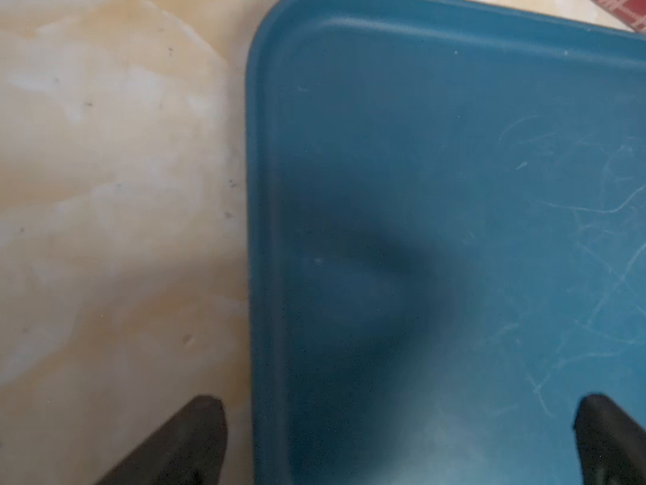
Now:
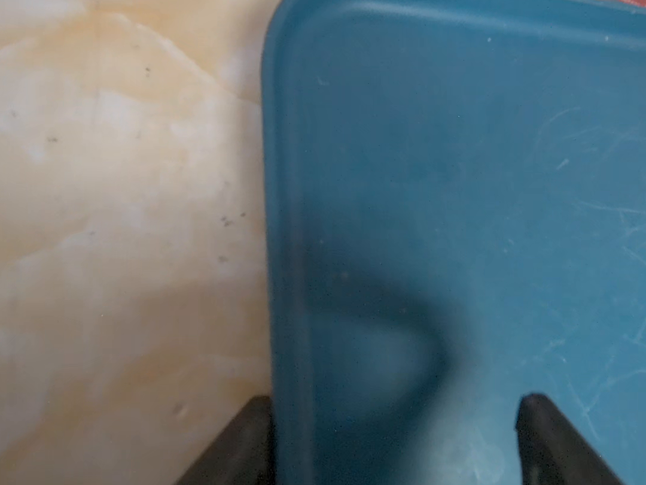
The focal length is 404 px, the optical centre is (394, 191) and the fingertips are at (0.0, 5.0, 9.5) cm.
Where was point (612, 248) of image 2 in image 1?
[565, 242]
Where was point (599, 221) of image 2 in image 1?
[553, 217]
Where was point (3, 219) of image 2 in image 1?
[46, 168]
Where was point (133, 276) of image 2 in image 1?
[152, 224]
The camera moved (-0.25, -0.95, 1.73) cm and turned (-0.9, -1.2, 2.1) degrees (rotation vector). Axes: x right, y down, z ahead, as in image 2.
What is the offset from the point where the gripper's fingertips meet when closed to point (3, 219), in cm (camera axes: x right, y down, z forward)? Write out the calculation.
In image 1: (46, 168)
Lens distortion: small
Without the rotation = (46, 168) rotated by (0.9, 1.2, -2.1) degrees = (60, 174)
Disparity in x = 60 - 3 = 57 px
Pixels from centre = 60 - 394 = -334 px
Depth = (focal length × move right - pixels from centre × move ahead) / disparity = (404 × (-0.25) - (-334) × 1.73) / 57 = (-101 - (-577.82)) / 57 = 476.82 / 57 = 8.4 cm
Right of the camera = (x - centre x) × depth / focal length = (3 - 394) × 8.4 / 404 = -8.1 cm
Down from the camera = (y - centre y) × depth / focal length = (219 - 191) × 8.4 / 404 = 0.6 cm
From the fingertips = (right, down, depth) - fingertips = (-8.1, 0.6, 8.4) - (0.0, 5.0, 9.5) = (-8.1, -4.4, -1.1) cm
Between the fingers? no
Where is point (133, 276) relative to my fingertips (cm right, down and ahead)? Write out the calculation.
In image 1: (152, 224)
Lens distortion: small
Without the rotation = (152, 224) rotated by (0.9, 1.2, -2.1) degrees = (165, 226)
Disparity in y = 226 - 276 = -50 px
Pixels from centre = 226 - 191 = 35 px
Depth = (focal length × move down - pixels from centre × move ahead) / disparity = (404 × (-0.95) - 35 × 1.73) / (-50) = (-383.8 - 60.55) / (-50) = -444.35 / (-50) = 8.9 cm
Right of the camera = (x - centre x) × depth / focal length = (133 - 394) × 8.9 / 404 = -5.7 cm
Down from the camera = (y - centre y) × depth / focal length = (276 - 191) × 8.9 / 404 = 1.9 cm
From the fingertips = (right, down, depth) - fingertips = (-5.7, 1.9, 8.9) - (0.0, 5.0, 9.5) = (-5.7, -3.1, -0.6) cm
Between the fingers? no
